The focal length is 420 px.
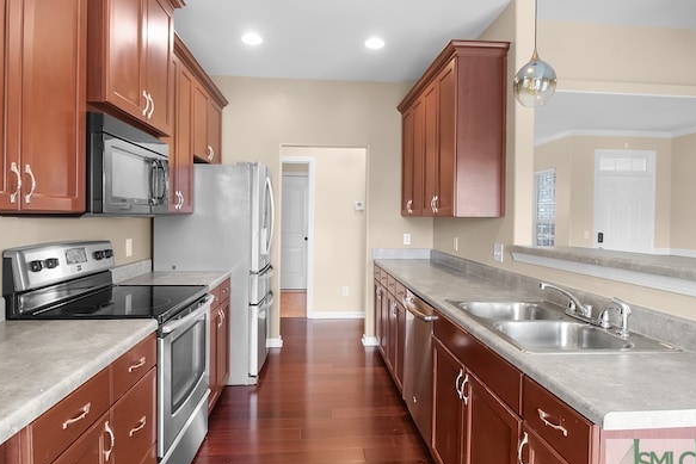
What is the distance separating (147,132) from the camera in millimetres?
2248

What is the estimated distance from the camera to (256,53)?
3.57 meters

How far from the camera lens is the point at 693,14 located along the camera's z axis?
9.11 ft

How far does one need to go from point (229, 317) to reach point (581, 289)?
2.43 meters

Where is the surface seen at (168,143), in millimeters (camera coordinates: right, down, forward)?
(-1164, -574, 2737)

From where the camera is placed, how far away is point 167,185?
244 centimetres

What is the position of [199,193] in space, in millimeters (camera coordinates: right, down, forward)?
(-1146, -295, 3258)

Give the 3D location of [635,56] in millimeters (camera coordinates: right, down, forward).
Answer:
(1992, -1214, 2933)

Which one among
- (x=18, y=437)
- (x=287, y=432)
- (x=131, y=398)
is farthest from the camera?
(x=287, y=432)

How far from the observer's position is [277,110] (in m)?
4.20

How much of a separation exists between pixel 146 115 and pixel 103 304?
925 mm

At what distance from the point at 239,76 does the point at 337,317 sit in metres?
3.14

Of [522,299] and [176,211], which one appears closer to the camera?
[522,299]

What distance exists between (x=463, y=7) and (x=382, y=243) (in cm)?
227

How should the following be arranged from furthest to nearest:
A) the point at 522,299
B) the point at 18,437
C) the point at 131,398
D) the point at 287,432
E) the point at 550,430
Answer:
the point at 287,432, the point at 522,299, the point at 131,398, the point at 550,430, the point at 18,437

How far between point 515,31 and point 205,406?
2965 millimetres

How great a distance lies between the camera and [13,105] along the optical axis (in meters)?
1.26

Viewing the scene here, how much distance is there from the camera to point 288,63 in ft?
12.5

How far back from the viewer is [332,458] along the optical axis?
232 cm

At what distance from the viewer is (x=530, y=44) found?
2601 millimetres

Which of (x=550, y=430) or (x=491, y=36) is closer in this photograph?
(x=550, y=430)

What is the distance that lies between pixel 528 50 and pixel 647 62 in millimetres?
1055
